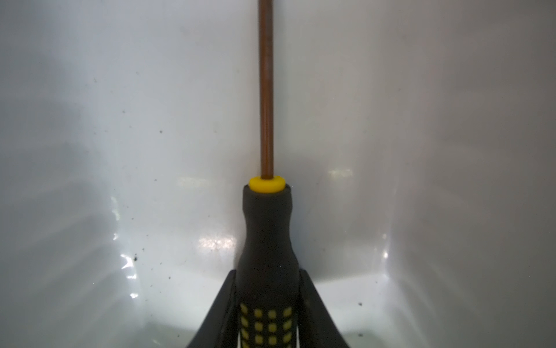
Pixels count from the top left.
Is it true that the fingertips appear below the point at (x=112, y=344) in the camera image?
No.
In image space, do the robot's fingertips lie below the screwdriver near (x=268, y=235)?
Yes.
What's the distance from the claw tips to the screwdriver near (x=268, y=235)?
Roughly 0.03 metres.
